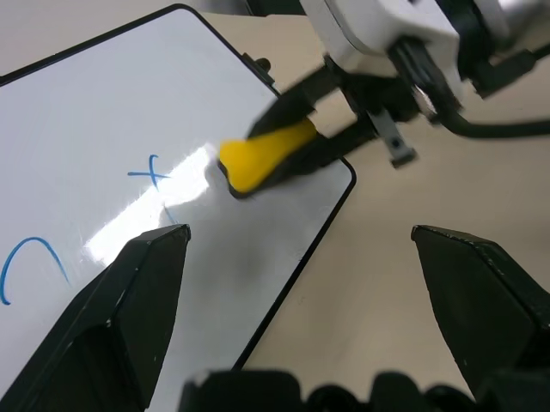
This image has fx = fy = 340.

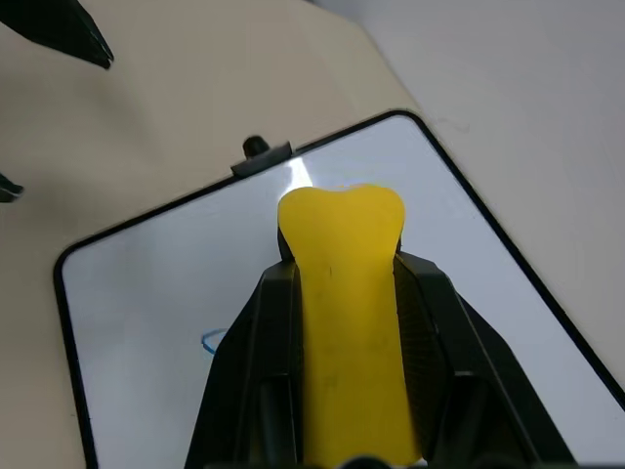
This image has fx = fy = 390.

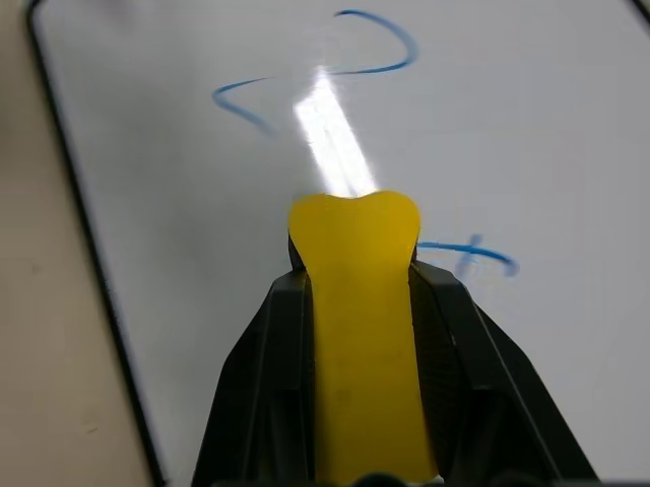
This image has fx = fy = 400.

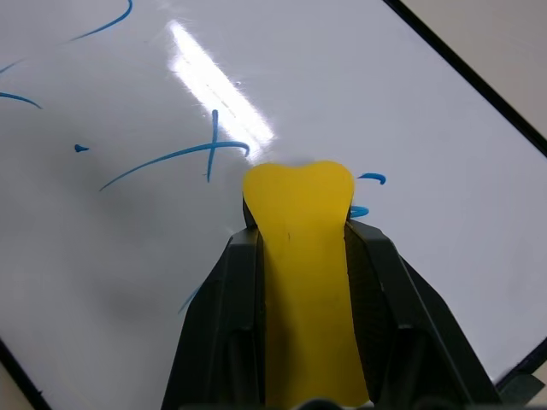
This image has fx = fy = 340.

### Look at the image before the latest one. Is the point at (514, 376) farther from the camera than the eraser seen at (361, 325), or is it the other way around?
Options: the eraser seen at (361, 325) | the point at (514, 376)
the eraser seen at (361, 325)

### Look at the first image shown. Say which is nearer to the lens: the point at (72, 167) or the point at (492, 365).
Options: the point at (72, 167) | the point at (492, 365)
the point at (492, 365)

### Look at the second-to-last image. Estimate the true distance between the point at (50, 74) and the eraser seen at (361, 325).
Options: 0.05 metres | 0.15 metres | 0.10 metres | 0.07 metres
0.15 metres

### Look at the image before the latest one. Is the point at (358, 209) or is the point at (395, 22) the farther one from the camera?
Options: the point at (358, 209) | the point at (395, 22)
the point at (395, 22)

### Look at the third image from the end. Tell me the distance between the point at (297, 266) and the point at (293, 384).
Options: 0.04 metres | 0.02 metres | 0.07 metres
0.04 metres

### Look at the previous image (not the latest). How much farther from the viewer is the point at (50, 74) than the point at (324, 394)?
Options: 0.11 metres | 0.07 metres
0.07 metres

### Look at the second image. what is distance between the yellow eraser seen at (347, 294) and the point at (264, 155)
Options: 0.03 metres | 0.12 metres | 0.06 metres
0.12 metres

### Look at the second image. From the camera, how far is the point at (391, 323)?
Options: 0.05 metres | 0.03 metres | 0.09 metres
0.09 metres

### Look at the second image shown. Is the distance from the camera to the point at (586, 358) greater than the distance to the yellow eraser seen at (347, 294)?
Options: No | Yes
Yes

